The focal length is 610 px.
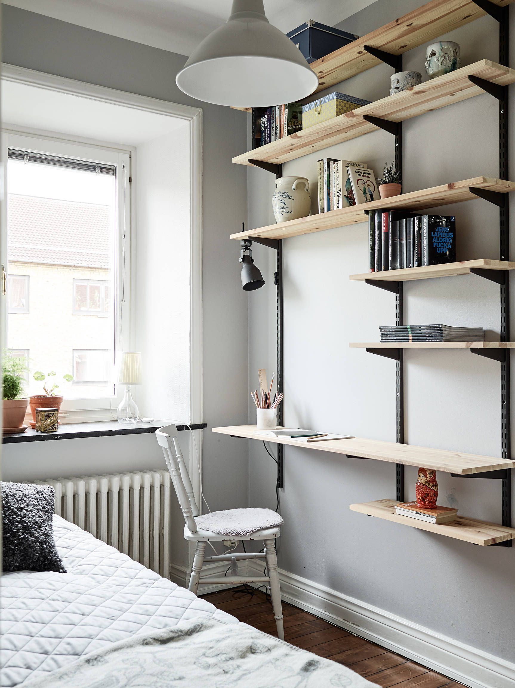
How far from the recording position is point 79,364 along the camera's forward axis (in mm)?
3340

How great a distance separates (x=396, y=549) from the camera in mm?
2451

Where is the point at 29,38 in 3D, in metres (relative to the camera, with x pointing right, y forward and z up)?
(-1.01, 2.71, 1.36)

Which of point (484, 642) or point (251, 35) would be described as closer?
point (251, 35)

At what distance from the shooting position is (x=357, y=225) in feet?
8.65

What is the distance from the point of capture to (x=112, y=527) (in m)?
2.87

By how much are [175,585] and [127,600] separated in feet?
0.58

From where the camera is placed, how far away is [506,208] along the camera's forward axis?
2049mm

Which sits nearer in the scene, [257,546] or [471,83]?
[471,83]

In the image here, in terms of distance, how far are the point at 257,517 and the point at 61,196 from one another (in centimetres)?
199

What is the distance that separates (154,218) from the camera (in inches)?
134

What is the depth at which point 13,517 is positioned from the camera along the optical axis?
2.02 meters

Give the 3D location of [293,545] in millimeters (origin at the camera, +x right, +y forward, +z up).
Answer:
(178, 2998, -990)

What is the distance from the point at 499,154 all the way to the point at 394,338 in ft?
2.35

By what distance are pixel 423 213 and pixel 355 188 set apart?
282 millimetres

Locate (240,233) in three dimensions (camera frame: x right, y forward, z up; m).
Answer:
(-0.08, 3.00, 0.54)

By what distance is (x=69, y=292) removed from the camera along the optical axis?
10.9 feet

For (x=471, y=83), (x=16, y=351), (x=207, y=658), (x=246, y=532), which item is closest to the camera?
(x=207, y=658)

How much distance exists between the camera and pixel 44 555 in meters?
1.98

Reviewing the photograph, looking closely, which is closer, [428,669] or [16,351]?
[428,669]

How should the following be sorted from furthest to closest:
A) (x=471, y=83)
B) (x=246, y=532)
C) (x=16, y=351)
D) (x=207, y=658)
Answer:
1. (x=16, y=351)
2. (x=246, y=532)
3. (x=471, y=83)
4. (x=207, y=658)

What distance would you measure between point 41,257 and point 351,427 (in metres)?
1.85

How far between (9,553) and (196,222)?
1.84 metres
